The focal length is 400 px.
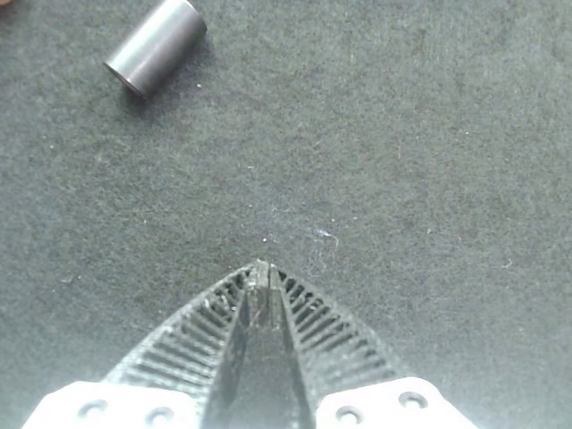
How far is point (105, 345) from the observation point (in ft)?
0.457

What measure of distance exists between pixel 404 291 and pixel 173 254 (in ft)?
0.267

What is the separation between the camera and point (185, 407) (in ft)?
0.241

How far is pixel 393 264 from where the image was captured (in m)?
0.140

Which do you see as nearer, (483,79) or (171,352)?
(171,352)

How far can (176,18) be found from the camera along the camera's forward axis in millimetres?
139

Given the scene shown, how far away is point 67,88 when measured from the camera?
0.149 meters

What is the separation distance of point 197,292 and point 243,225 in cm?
2.8

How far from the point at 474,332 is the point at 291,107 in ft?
0.332

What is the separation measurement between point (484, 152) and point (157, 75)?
118 mm

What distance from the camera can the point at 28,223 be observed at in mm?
144

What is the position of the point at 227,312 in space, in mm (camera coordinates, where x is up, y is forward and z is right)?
(-26, 107, -18)

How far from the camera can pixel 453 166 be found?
143 mm

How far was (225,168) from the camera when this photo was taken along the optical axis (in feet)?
0.478

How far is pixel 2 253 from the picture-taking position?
14.3 cm

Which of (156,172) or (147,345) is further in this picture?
(156,172)

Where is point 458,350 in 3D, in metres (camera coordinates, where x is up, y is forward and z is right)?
(-0.046, 0.137, 0.055)

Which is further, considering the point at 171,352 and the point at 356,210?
the point at 356,210

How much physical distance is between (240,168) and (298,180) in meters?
0.021

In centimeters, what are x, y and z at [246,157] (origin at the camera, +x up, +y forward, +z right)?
(2.1, 14.6, -1.8)
